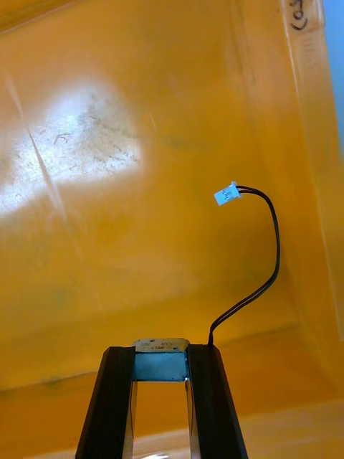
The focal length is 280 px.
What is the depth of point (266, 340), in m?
0.227
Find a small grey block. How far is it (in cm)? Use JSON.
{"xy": [161, 366], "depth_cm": 9.9}
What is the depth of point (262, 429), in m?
0.178
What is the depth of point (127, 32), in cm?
17.7
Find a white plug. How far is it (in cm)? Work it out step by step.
Location: (228, 193)
Edge pixels: (216, 202), (238, 188)
Span in pixels = √((238 - 216)² + (202 - 188)²) = 26 px
Physical span ≈ 1.8 cm
Depth = focal length × physical span / span in pixels = 280 × 1.8 / 26 = 19.4 cm
